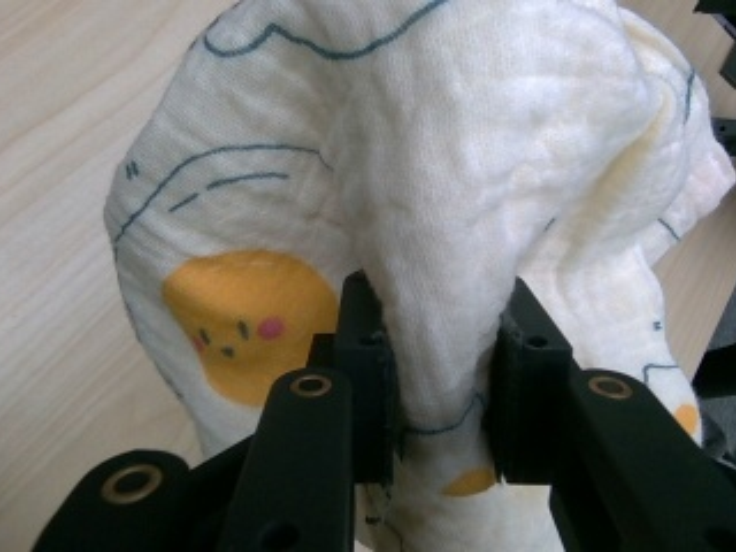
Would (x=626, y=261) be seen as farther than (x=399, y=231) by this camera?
Yes

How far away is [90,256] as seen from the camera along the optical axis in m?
0.227

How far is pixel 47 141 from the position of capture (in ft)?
0.755

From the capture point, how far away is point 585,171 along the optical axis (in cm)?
9.3

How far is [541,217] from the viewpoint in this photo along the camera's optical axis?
0.300ft

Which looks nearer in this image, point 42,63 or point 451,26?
point 451,26

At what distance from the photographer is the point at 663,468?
0.055 m

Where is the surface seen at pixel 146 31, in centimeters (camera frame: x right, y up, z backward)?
(-11.1, 12.2, -25.2)

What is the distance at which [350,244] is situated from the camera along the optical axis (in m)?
0.100

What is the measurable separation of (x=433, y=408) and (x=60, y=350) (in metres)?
0.195

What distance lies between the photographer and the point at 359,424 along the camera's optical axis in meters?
0.079

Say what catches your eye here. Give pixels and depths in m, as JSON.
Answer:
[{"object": "cloth", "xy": [405, 173], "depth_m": 0.080}]

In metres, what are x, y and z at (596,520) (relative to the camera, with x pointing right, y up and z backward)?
(0.030, -0.032, -0.064)

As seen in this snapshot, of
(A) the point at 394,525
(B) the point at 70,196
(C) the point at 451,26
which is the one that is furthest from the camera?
(B) the point at 70,196

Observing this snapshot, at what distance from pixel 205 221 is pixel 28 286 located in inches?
6.61

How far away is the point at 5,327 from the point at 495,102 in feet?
0.734

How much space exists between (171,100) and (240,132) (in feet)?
0.046

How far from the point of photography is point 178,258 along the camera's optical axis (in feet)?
0.323
